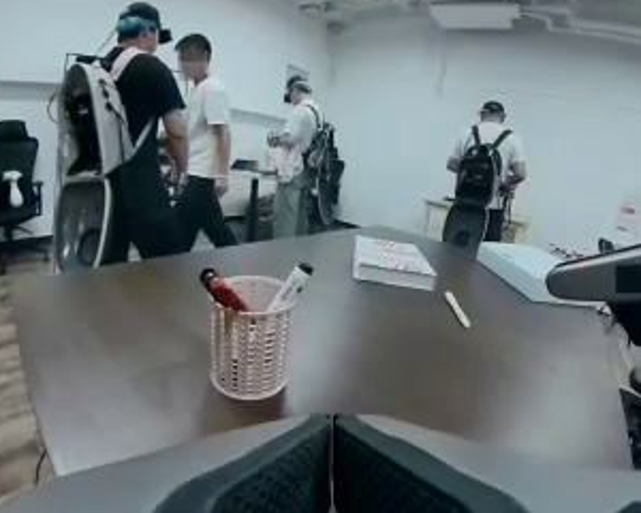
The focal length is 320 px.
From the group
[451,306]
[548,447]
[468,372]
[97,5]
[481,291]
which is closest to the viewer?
[548,447]

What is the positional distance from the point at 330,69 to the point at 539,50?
2.998 meters

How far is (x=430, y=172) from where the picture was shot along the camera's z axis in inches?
156.28

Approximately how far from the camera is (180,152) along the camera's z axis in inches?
54.35

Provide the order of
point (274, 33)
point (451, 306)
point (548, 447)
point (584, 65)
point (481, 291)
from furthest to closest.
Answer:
point (274, 33), point (584, 65), point (481, 291), point (451, 306), point (548, 447)

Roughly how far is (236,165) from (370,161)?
6.406ft

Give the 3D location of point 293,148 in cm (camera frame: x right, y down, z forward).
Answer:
(-23.5, -94.4, 272.8)

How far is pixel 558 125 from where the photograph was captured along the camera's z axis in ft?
9.757

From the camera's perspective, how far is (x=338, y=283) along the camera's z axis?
0.635m

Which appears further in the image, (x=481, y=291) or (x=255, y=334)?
(x=481, y=291)

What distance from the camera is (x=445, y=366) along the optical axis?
1.295ft

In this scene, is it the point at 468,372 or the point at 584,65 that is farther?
the point at 584,65

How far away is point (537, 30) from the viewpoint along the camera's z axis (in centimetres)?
288.7

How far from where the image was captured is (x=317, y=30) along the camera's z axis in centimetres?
422.7

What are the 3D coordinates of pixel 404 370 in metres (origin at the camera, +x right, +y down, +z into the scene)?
(0.104, 0.142, 0.378)

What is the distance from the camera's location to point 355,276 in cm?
67.4

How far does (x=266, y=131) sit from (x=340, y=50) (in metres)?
1.875

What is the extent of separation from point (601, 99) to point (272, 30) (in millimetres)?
4029

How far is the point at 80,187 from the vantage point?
1.183 meters

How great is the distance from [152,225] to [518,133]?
3822 mm

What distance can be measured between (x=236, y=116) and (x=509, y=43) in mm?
3456

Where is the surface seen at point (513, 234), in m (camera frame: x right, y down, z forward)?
(2.067, -0.242, 3.127)

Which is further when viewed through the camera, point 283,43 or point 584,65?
point 283,43
